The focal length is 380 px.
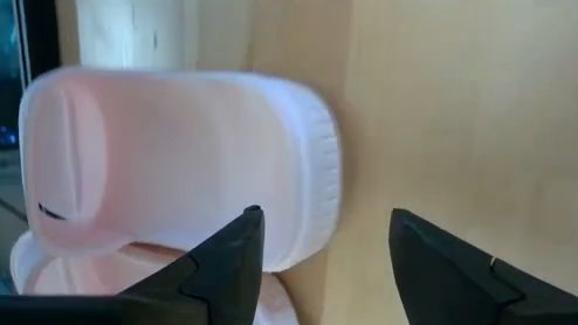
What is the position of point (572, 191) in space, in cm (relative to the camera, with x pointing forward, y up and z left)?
(10.6, -0.8, -8.1)

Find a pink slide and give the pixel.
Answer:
(178, 171)

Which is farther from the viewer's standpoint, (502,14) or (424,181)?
(424,181)

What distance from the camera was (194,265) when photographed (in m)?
0.07

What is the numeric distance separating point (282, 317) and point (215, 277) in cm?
10.9

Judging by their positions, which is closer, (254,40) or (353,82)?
(353,82)

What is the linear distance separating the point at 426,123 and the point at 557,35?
4.3 centimetres

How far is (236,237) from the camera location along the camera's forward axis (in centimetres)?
8.3

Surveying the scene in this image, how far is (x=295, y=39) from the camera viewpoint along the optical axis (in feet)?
0.51

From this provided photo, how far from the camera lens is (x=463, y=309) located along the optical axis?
0.220 feet

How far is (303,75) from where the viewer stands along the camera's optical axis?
155 mm

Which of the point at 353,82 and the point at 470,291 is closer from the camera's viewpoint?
the point at 470,291

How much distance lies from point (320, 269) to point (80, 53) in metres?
0.22

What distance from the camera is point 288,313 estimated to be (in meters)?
0.17

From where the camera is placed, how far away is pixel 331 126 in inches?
5.71

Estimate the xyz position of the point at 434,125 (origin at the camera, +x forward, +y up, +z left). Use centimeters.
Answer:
(12.6, 1.2, -4.9)

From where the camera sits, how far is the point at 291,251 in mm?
151
